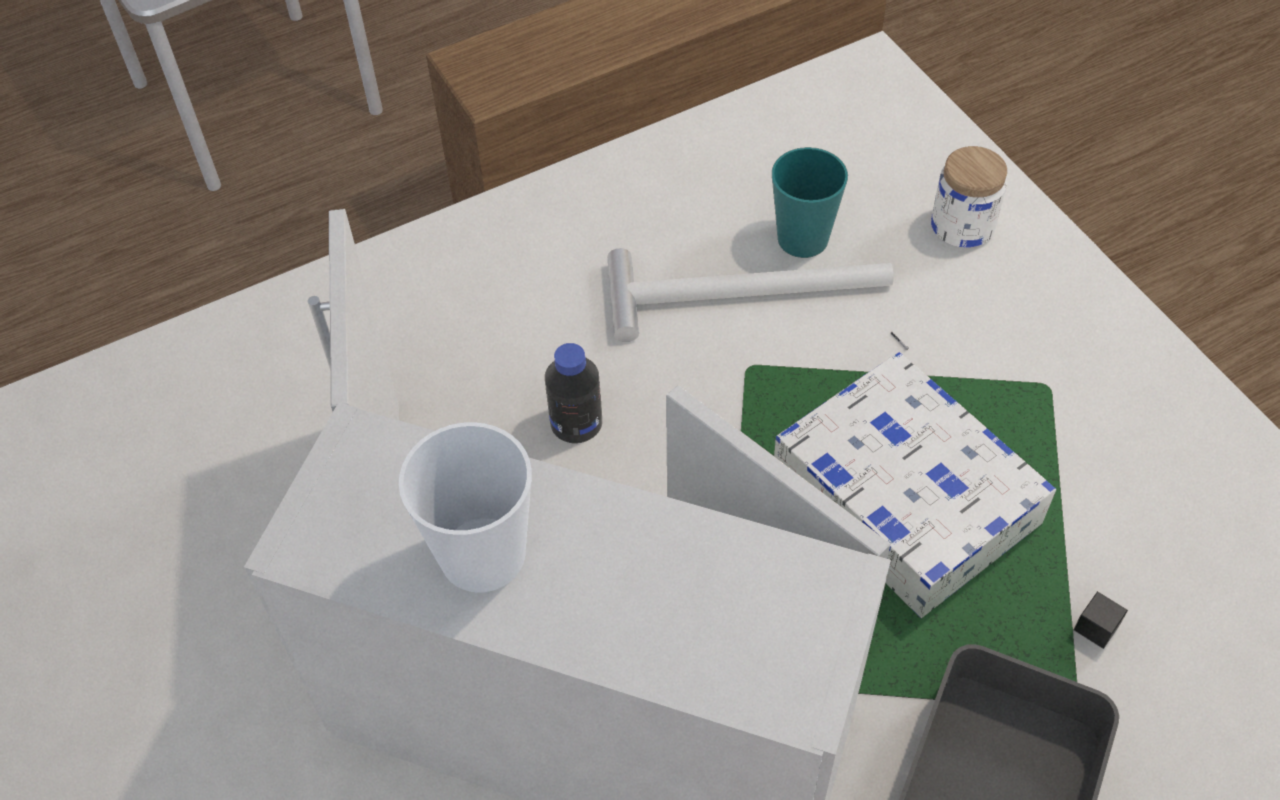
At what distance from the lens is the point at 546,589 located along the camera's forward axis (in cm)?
102.7

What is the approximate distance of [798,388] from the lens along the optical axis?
1490mm

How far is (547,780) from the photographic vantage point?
1179mm

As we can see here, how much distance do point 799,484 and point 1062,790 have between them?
39.8 centimetres

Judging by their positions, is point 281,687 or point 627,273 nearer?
point 281,687

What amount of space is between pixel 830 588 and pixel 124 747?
671mm

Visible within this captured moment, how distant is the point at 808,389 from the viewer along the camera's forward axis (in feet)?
4.886

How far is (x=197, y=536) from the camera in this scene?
1.405m

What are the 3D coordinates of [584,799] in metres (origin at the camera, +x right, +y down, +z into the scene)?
(-0.046, 0.329, 1.185)

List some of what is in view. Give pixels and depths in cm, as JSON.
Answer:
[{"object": "hammer", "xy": [724, 287], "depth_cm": 154.5}, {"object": "cup", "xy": [469, 497], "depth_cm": 103.8}]

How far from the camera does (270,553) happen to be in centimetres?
104.8

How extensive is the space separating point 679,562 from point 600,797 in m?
0.251

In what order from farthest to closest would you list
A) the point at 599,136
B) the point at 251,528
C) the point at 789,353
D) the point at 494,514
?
the point at 599,136
the point at 789,353
the point at 251,528
the point at 494,514

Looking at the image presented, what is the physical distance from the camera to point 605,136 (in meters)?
2.585

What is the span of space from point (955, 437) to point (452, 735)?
1.810ft

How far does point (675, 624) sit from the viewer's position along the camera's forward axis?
3.309ft

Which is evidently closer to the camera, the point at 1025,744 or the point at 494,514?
the point at 494,514

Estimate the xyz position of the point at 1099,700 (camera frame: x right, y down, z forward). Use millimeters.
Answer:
(392, 256, 1225)
